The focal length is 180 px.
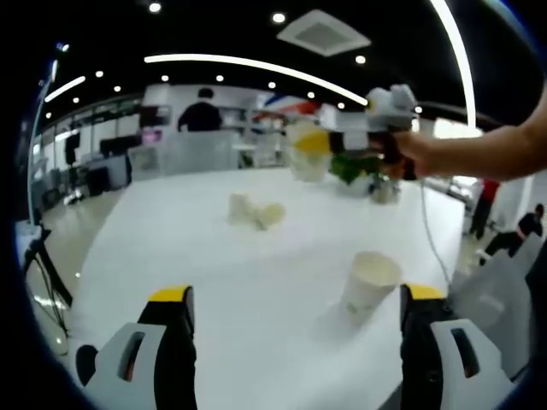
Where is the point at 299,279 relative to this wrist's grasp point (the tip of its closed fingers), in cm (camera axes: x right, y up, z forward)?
(1.5, -7.6, 19.0)

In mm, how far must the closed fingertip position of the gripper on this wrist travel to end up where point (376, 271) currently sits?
140

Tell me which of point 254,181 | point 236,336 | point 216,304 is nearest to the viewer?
point 236,336

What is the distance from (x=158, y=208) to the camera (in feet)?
1.643

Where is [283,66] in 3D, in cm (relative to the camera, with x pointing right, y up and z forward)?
(-22.3, 345.2, 337.0)

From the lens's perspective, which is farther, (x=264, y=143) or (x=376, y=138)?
(x=264, y=143)

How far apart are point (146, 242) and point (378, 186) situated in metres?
0.924

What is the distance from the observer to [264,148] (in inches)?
113.96

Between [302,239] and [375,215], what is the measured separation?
364 millimetres

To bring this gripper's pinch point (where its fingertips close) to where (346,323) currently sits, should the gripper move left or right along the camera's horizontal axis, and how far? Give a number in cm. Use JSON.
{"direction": "right", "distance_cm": 8.4}

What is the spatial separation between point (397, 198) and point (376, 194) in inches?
4.69

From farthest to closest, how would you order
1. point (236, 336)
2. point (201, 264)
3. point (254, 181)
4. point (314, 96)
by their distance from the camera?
point (314, 96)
point (254, 181)
point (201, 264)
point (236, 336)

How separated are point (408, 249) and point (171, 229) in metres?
0.655

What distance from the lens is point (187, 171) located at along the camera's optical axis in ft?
3.189

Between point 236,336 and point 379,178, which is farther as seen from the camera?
point 379,178

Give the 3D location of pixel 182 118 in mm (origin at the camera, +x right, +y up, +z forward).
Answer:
(-1477, 1232, 1890)

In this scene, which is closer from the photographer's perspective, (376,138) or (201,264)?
(376,138)

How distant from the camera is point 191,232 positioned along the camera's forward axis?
1.340ft

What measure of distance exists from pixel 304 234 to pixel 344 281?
0.598 feet

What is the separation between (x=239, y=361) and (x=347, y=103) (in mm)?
7346

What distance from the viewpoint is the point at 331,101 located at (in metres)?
5.873

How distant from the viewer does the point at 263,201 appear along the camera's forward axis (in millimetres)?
663

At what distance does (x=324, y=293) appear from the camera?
0.943ft

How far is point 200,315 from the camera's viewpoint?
0.208 meters

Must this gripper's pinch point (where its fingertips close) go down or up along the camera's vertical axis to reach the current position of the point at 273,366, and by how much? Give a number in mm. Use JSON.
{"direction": "down", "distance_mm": 137}

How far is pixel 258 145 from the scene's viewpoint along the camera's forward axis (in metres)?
2.801

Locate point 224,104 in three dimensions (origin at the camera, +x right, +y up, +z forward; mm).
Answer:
(-1925, 2976, 4265)
